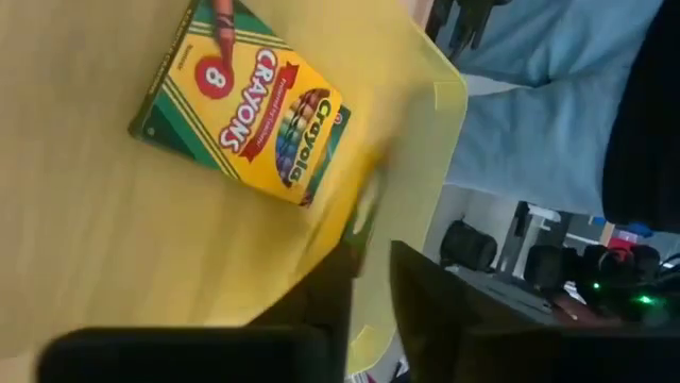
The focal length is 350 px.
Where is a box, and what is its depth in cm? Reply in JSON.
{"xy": [241, 110], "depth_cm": 16.5}
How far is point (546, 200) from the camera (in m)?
0.520
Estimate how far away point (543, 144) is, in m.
0.501
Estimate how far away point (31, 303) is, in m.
0.130
